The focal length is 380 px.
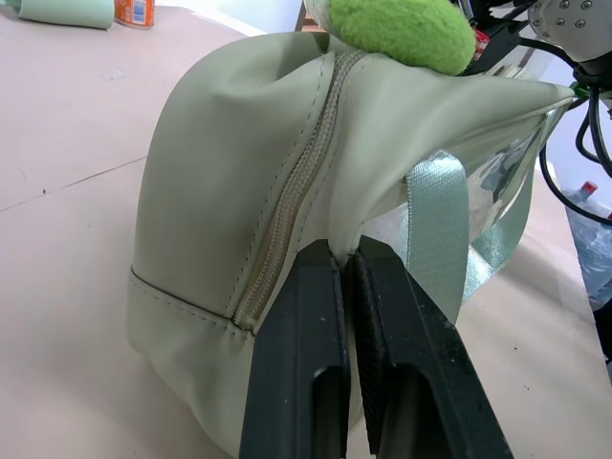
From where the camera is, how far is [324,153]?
0.345 feet

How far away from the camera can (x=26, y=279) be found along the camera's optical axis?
0.184 meters

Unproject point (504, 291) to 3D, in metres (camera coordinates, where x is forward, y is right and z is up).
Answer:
(0.314, 0.165, -0.051)

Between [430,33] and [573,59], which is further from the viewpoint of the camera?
[573,59]

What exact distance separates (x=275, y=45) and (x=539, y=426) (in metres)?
0.241

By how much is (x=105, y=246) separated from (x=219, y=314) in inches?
5.15

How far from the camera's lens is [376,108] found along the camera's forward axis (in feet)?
0.341

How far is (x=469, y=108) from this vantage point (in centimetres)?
11.7

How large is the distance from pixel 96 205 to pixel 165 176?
0.505 feet

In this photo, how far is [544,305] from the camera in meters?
0.315

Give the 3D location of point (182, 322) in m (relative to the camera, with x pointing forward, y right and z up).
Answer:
(0.129, -0.043, -0.032)

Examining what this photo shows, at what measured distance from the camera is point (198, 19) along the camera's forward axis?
2.371ft

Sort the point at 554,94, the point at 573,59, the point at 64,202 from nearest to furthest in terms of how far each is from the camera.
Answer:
the point at 554,94 → the point at 64,202 → the point at 573,59

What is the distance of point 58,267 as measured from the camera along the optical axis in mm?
196

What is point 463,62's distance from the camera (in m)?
0.121

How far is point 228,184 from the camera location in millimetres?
114

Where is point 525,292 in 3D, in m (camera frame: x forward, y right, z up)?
(0.324, 0.188, -0.053)

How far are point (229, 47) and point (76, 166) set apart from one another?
20.2cm

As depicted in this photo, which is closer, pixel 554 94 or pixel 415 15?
pixel 415 15

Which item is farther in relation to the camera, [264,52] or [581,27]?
[581,27]

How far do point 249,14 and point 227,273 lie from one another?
1006 millimetres

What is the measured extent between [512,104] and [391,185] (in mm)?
64

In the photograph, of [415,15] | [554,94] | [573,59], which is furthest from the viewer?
[573,59]
